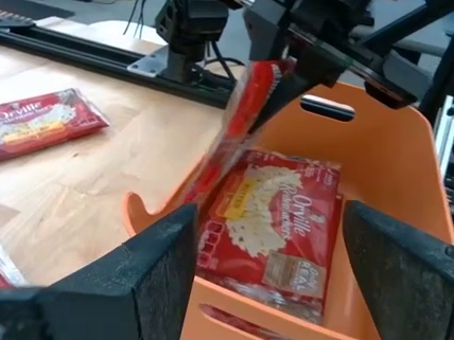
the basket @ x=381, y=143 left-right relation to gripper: right
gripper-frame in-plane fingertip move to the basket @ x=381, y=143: right 14 cm, then down 5 cm
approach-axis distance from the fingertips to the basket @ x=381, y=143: 25 cm
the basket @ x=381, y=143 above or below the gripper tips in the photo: above
